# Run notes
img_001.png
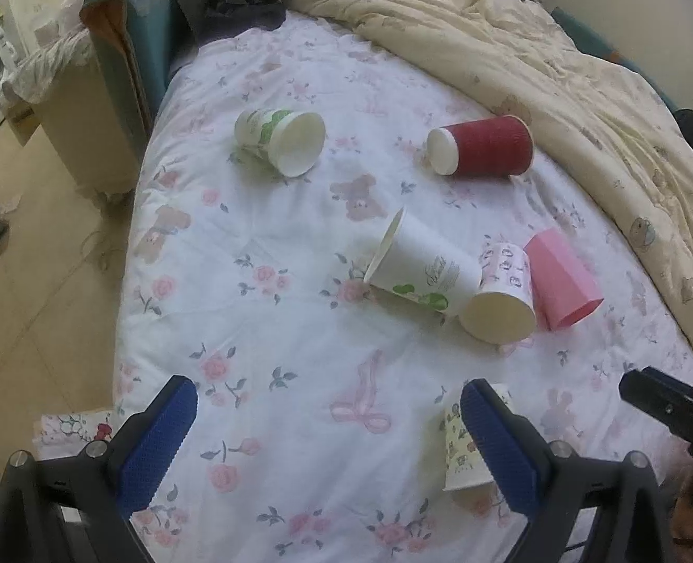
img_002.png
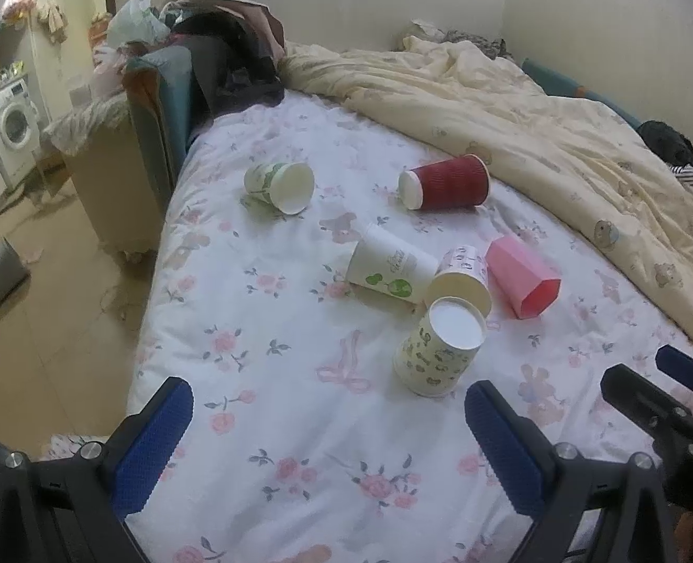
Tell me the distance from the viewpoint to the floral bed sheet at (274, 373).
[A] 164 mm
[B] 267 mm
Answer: B
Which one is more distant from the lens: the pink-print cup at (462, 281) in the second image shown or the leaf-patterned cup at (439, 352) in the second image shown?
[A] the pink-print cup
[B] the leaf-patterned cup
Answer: A
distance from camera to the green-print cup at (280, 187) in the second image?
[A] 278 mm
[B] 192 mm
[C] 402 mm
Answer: C
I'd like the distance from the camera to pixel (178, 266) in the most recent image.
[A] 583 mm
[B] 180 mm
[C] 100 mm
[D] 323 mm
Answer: D
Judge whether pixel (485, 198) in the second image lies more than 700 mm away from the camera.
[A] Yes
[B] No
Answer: B
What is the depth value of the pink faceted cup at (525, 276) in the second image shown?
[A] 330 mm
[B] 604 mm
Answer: A
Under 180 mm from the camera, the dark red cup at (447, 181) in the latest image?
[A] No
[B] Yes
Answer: A
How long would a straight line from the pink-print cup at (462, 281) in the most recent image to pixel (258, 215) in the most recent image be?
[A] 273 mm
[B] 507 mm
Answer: A
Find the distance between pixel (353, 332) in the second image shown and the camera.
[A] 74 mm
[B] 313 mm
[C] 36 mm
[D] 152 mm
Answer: B
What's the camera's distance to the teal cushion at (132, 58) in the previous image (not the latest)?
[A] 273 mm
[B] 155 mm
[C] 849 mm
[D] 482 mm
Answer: A
